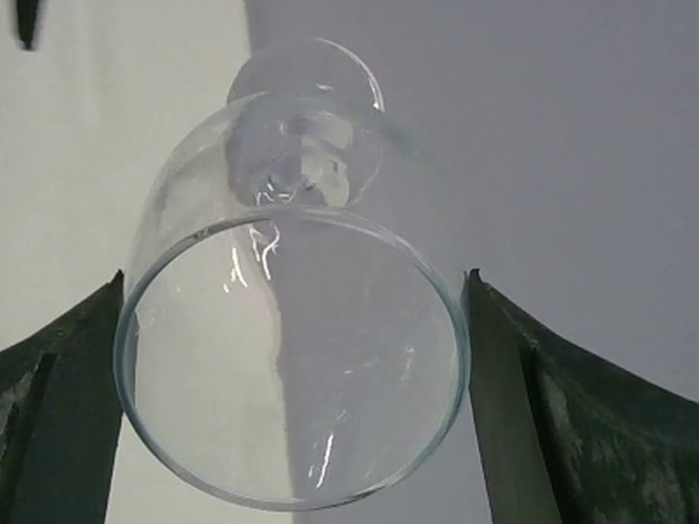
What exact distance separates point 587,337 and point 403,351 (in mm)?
468

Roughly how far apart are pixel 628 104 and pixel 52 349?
1.821 feet

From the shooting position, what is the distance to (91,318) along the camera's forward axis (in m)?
0.124

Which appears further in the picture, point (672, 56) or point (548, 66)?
point (548, 66)

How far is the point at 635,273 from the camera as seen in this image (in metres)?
0.561

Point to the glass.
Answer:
[290,365]

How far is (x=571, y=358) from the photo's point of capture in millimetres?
103

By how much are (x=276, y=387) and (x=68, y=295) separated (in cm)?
34.0

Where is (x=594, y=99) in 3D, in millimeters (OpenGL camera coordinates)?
(208, 138, -575)

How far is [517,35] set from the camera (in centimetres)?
60.1

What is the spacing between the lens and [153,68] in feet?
1.802

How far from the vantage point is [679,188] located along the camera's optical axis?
1.797ft

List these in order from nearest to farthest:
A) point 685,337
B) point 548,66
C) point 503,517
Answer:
point 503,517 < point 685,337 < point 548,66

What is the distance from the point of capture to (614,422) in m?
0.078

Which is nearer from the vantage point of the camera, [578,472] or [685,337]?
[578,472]

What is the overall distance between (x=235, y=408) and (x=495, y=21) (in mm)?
548

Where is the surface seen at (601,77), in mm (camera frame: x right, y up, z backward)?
(213, 157, -573)

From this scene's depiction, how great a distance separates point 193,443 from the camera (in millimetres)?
144
